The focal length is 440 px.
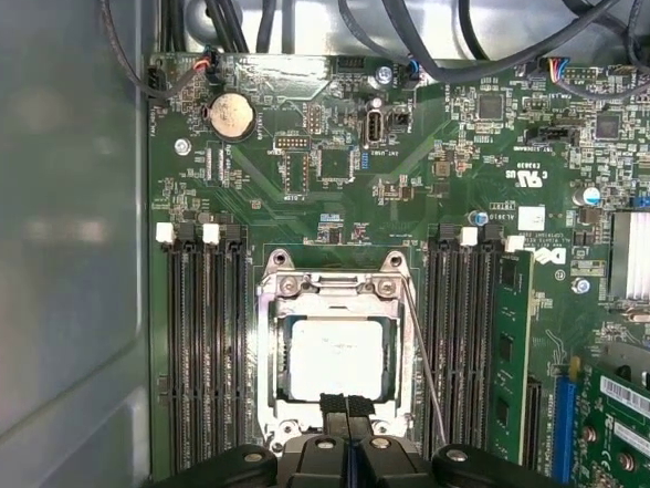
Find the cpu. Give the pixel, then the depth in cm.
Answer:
(337,356), 20.9 cm

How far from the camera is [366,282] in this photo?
8.27 inches

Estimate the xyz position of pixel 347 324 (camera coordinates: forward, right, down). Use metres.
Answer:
(0.208, 0.011, 0.038)

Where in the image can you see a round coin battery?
(232,116)

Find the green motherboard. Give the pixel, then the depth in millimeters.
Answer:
[410,173], 213 millimeters

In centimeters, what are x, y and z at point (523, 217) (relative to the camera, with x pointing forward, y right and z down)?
(21.6, 9.8, -1.3)

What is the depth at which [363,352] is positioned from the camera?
20.9 cm

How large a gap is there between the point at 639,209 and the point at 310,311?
170mm

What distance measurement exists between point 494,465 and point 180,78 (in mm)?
184

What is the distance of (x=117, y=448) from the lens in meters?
0.189

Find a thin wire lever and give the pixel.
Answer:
[426, 363]

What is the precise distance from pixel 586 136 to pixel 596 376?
0.375ft

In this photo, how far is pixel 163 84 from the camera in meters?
0.204

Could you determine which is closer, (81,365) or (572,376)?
(81,365)

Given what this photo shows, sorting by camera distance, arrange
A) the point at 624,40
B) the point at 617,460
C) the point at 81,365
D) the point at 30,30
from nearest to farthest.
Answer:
the point at 30,30 < the point at 81,365 < the point at 617,460 < the point at 624,40

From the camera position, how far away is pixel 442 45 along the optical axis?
0.730 feet

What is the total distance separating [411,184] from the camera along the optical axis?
0.214 m

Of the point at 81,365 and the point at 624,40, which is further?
the point at 624,40

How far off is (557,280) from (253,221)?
15.4 centimetres

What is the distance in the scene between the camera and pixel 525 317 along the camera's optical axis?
0.610 feet

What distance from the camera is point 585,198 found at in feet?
0.681
